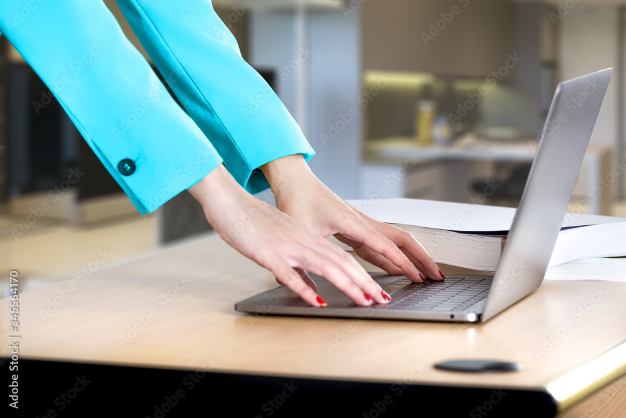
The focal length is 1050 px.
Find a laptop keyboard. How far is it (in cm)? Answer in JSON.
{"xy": [439, 293], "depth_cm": 91.3}
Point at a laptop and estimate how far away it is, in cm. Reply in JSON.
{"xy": [519, 237], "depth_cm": 83.0}
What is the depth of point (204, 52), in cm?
101.4
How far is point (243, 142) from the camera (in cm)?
102.8
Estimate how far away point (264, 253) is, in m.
0.859
